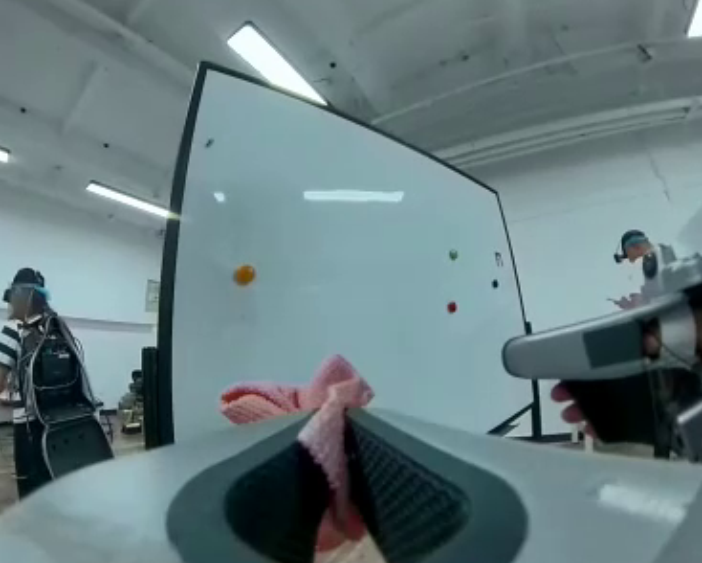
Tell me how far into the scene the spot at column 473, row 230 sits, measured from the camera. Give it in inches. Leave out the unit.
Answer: 38.9
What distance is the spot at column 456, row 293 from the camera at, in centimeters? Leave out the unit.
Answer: 84.5
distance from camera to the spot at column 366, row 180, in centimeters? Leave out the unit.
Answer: 71.2
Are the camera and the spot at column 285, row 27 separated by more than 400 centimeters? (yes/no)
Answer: no
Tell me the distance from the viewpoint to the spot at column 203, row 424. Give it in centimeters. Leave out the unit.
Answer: 39.8
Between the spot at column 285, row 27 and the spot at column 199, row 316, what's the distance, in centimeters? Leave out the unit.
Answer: 276.5
